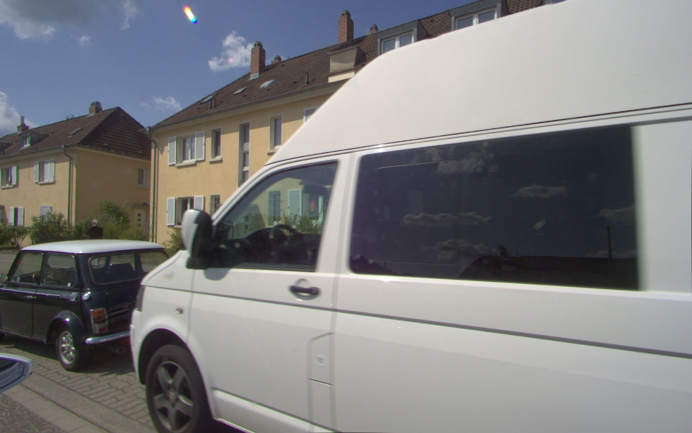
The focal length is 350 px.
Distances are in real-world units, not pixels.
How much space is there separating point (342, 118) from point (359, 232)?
637 mm

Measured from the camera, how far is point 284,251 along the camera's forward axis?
2.27m

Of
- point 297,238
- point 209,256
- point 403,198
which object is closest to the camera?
point 403,198

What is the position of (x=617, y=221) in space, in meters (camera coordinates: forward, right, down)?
(1.30, 1.00, -0.01)

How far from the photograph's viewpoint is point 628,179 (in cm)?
126

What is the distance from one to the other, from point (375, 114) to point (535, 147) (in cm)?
81

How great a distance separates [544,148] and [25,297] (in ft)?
17.4

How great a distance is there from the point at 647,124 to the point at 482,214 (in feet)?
2.12

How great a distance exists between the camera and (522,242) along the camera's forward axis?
4.24 feet

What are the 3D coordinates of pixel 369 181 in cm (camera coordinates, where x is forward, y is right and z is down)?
(175, 12, -20)

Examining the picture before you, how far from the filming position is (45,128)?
100 feet

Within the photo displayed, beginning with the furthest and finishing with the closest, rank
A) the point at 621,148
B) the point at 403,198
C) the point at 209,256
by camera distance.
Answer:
the point at 209,256 > the point at 403,198 > the point at 621,148

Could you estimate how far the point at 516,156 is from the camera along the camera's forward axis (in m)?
1.45

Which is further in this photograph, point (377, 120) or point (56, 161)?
point (56, 161)

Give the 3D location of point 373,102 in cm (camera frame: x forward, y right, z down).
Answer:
(191, 14, -62)

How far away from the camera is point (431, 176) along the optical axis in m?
1.77

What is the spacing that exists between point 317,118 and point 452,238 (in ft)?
3.50

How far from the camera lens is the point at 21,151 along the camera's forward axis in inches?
1014

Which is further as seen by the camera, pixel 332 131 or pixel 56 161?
pixel 56 161

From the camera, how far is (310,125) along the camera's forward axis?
210 centimetres

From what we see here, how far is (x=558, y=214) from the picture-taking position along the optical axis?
136 cm

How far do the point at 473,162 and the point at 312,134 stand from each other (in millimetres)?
936

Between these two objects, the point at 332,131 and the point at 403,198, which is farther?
the point at 332,131
